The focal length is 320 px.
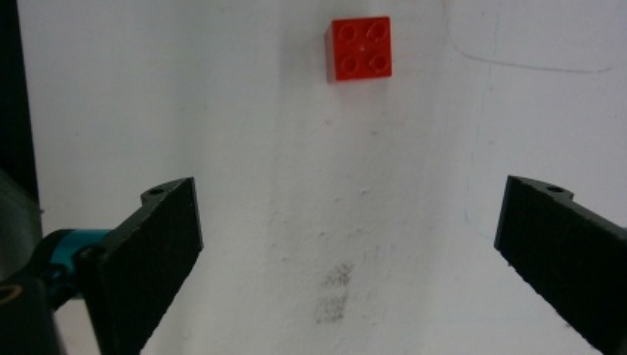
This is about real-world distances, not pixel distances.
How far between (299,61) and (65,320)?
0.253 metres

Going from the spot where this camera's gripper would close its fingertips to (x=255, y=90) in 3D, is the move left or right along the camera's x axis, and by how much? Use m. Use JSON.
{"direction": "left", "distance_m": 0.046}

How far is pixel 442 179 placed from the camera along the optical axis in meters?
0.232

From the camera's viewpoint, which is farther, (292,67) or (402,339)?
(402,339)

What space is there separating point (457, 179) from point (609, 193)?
0.415 ft

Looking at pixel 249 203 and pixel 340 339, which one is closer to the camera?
pixel 249 203

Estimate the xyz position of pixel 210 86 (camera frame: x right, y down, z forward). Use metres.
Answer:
(-0.065, -0.058, 0.204)

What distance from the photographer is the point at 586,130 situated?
23.4 cm

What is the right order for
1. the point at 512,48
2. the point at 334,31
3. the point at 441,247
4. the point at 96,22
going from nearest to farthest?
the point at 334,31
the point at 96,22
the point at 512,48
the point at 441,247

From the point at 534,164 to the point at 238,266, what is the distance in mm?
231

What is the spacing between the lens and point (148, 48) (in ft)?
0.644

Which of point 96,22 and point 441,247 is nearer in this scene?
point 96,22

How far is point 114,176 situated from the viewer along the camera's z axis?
21.2cm

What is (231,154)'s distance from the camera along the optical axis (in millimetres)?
215

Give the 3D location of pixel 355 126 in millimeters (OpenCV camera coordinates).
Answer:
(29, -34, 218)

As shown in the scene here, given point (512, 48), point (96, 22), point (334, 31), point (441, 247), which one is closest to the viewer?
point (334, 31)

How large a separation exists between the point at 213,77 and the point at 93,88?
7.4 centimetres

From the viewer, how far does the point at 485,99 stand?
222mm

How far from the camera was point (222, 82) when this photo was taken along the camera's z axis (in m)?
0.204

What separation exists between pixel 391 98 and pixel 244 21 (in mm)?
105

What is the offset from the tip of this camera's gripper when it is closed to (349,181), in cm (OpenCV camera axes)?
(1.7, -0.4, 11.4)

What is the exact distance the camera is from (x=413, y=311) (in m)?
0.257

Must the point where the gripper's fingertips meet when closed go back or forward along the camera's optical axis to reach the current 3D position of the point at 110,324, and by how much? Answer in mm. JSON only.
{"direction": "back", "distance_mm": 52}

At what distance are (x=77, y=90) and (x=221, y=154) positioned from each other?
9.5 centimetres

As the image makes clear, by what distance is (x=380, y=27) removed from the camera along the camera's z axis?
0.168m

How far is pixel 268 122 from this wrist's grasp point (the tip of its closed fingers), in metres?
0.115

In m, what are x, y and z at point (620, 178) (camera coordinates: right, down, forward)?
(0.236, 0.001, 0.245)
